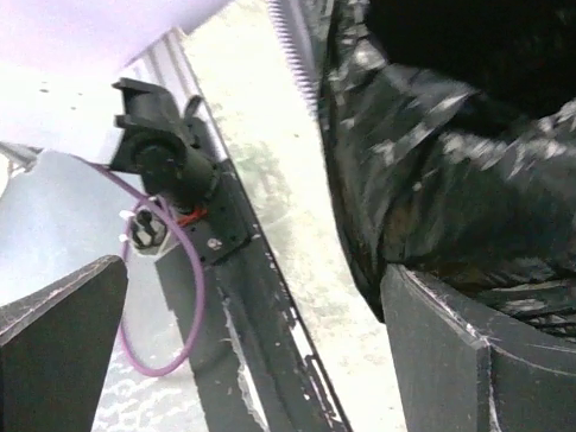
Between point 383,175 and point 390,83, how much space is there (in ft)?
0.08

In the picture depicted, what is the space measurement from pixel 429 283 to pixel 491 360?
0.04 meters

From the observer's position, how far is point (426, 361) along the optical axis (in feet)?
0.36

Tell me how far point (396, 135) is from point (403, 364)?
5.9 centimetres

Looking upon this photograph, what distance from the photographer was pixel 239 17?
2.278 feet

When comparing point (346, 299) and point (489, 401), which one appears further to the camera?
point (346, 299)

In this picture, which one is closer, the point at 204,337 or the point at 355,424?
the point at 355,424

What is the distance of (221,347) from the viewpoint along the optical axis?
490mm

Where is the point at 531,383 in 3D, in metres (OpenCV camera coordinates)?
(0.031, 0.021, 0.066)

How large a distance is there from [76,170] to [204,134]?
0.22 meters

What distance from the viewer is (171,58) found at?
723mm

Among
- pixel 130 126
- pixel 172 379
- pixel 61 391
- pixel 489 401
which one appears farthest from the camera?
pixel 172 379

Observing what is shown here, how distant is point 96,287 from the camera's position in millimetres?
127

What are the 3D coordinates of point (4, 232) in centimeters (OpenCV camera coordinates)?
(-41.8, 2.3, 74.2)

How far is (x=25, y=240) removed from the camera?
2.322 feet

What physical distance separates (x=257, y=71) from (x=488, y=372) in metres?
0.59

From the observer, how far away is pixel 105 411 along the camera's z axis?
1.722 ft

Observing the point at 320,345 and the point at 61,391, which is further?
the point at 320,345

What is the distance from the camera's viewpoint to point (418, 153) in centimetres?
13.8

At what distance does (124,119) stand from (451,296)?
0.40m

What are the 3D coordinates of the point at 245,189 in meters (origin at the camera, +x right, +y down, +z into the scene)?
(-0.047, -0.029, 0.563)

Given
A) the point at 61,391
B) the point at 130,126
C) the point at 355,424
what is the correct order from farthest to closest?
the point at 130,126, the point at 355,424, the point at 61,391

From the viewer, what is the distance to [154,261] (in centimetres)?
57.5
